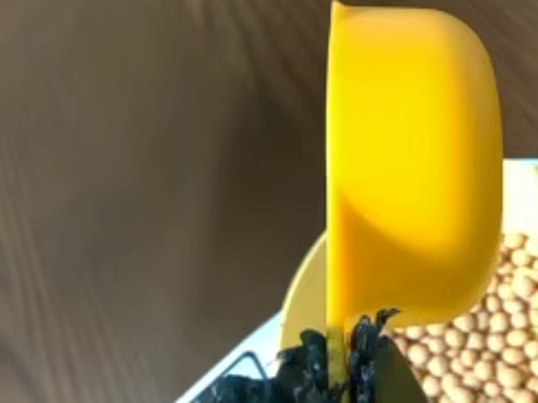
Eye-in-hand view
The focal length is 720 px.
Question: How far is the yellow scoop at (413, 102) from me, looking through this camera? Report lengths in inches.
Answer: I'd estimate 4.5 in.

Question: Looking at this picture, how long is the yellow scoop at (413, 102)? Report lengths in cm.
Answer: Looks like 5.4 cm.

